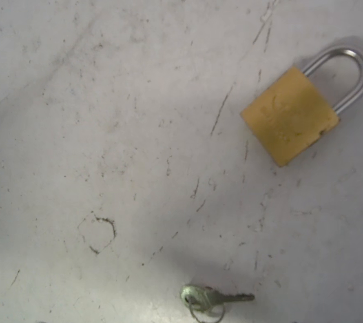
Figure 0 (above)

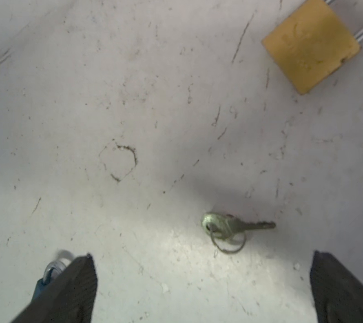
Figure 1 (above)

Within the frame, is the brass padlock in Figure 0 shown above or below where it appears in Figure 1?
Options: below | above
below
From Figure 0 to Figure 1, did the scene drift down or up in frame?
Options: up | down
up
